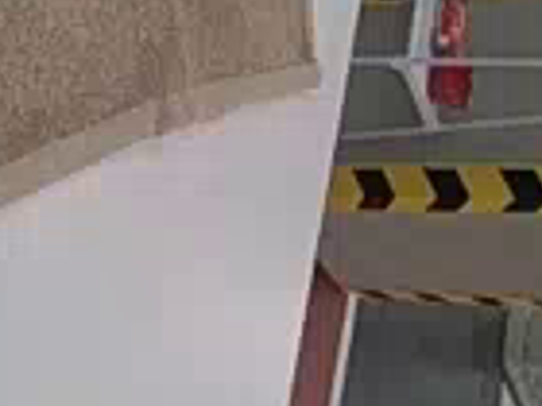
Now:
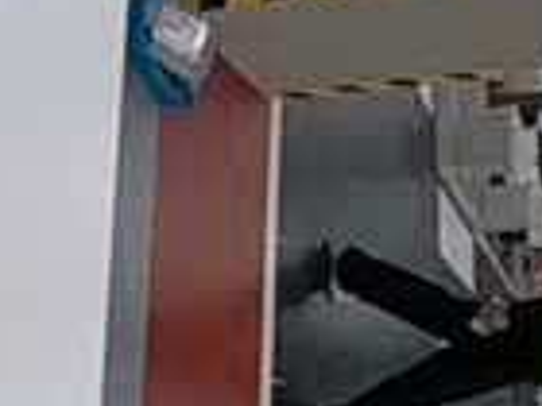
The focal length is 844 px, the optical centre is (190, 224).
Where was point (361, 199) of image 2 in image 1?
[424, 394]
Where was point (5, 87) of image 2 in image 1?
out of view
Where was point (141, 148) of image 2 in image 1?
hidden
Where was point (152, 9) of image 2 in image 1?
hidden
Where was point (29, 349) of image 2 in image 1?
out of view
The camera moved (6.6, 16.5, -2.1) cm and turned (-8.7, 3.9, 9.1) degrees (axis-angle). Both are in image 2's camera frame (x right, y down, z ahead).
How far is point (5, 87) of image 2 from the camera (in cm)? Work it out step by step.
Same point in image 1: out of view, so can't triangulate
Estimated depth ≈ 37.1 cm
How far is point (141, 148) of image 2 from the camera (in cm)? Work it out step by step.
Same point in image 1: hidden, so can't triangulate
Estimated depth ≈ 223.3 cm
